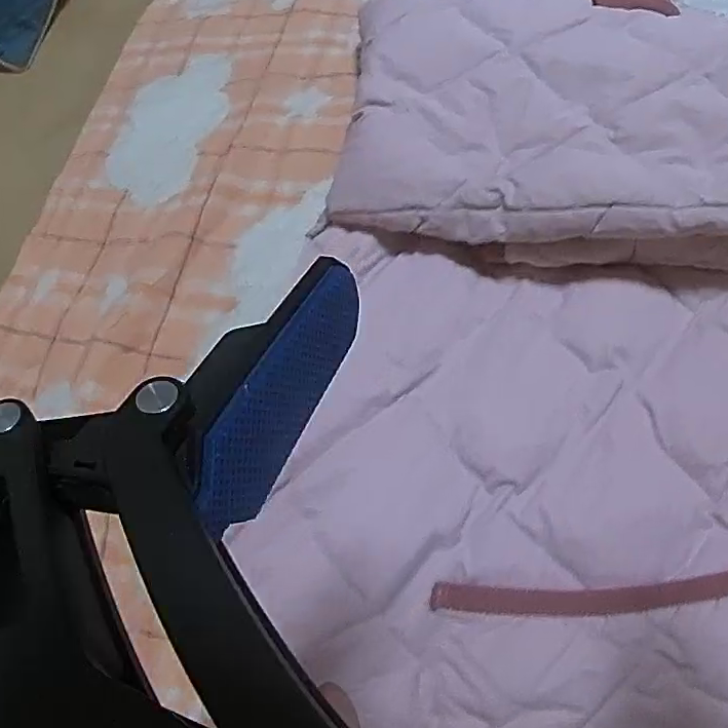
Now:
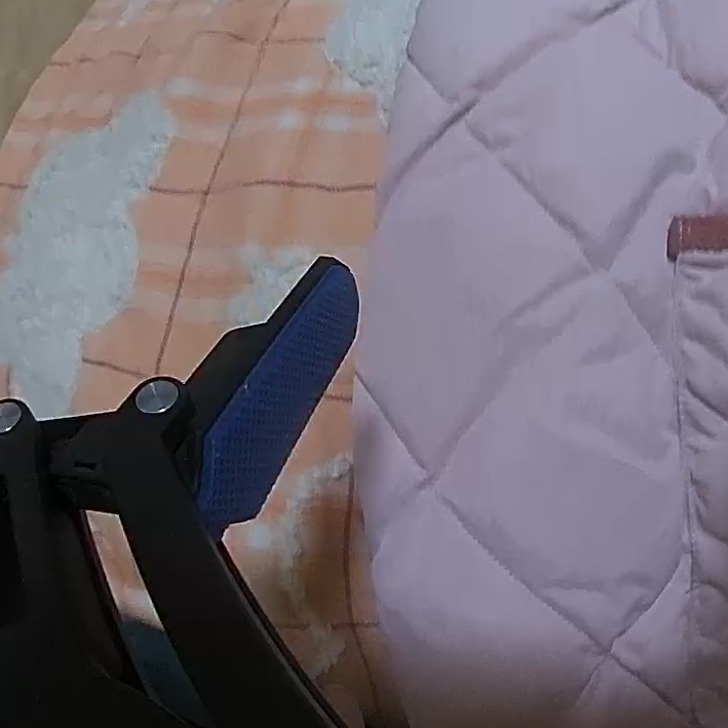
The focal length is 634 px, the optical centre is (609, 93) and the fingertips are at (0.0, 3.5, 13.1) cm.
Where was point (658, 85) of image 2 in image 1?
[436, 468]
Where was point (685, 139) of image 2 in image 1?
[449, 521]
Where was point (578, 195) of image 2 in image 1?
[364, 564]
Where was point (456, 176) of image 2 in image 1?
[277, 538]
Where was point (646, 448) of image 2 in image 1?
[413, 727]
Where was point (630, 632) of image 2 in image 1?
out of view
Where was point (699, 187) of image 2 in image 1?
[457, 561]
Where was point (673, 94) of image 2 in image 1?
[447, 477]
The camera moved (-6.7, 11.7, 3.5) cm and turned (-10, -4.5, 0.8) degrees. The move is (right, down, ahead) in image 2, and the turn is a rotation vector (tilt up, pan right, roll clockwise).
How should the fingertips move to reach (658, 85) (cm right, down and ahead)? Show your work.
In image 1: (436, 468)
Lens distortion: too large to triangulate
Depth ≈ 21.0 cm
Right of the camera = (x − centre x) × depth ÷ focal length = (658 − 609) × 21.0 ÷ 634 = 1.6 cm
Down from the camera = (y − centre y) × depth ÷ focal length = (85 − 93) × 21.0 ÷ 634 = -0.3 cm
Offset = (right, down, depth) − fingertips = (1.6, -0.3, 21.0) − (0.0, 3.5, 13.1) = (1.6, -3.8, 7.9) cm
If I closed now, would that point be between the fingertips? no
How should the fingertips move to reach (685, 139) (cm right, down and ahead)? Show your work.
In image 1: (449, 521)
Lens distortion: too large to triangulate
Depth ≈ 19.7 cm
Right of the camera = (x − centre x) × depth ÷ focal length = (685 − 609) × 19.7 ÷ 634 = 2.4 cm
Down from the camera = (y − centre y) × depth ÷ focal length = (139 − 93) × 19.7 ÷ 634 = 1.4 cm
Offset = (right, down, depth) − fingertips = (2.4, 1.4, 19.7) − (0.0, 3.5, 13.1) = (2.4, -2.1, 6.6) cm
If I closed now, would that point be between the fingertips? no
